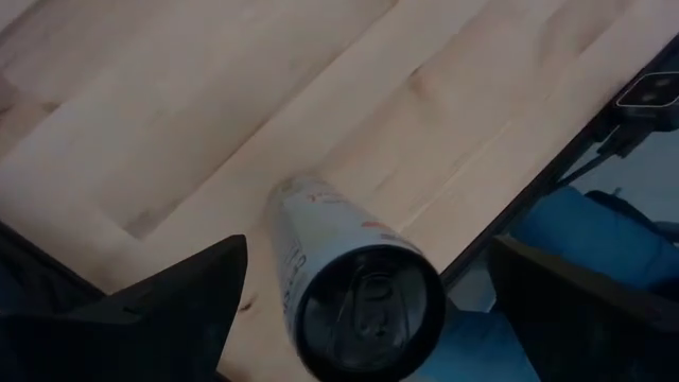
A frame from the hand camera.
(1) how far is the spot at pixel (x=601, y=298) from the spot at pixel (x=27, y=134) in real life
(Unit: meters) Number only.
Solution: 0.291
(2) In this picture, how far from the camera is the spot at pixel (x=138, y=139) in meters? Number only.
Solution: 0.228
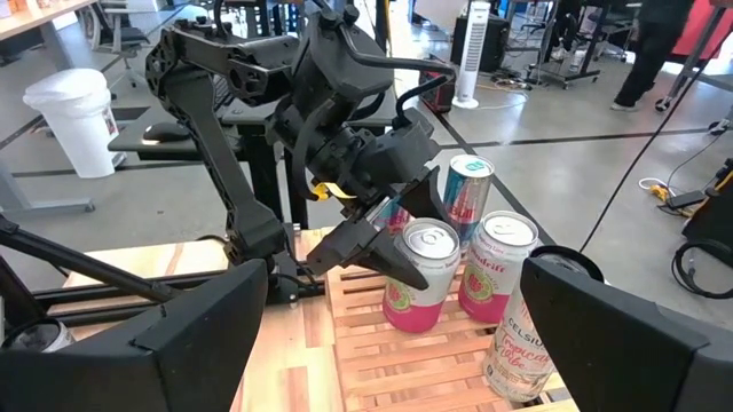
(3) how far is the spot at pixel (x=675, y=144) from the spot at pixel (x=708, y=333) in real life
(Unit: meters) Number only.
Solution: 3.968
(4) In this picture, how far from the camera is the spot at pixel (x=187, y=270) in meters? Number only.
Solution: 0.703
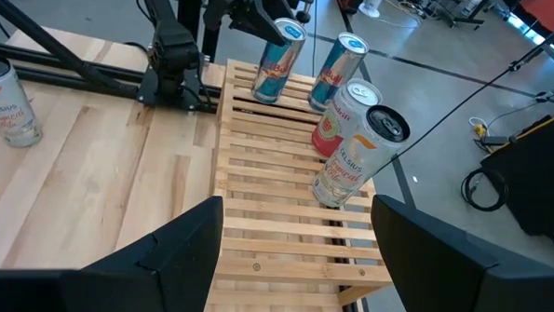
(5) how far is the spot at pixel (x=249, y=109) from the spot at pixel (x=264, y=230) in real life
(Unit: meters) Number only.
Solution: 0.215
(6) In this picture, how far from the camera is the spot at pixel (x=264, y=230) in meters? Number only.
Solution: 0.387
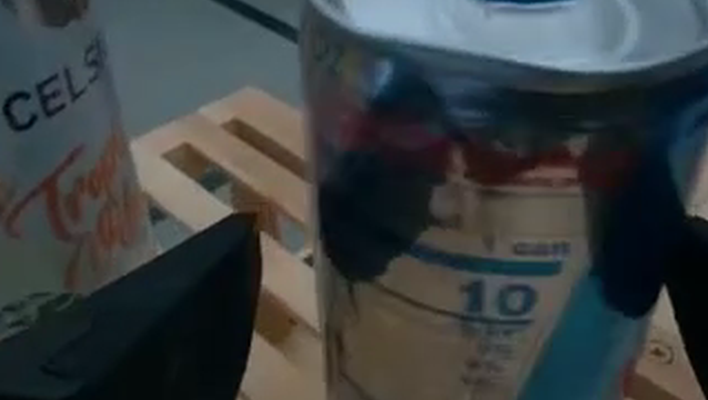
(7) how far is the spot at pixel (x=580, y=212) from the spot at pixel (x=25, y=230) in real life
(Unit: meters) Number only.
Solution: 0.101
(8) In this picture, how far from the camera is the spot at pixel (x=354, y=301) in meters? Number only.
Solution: 0.094
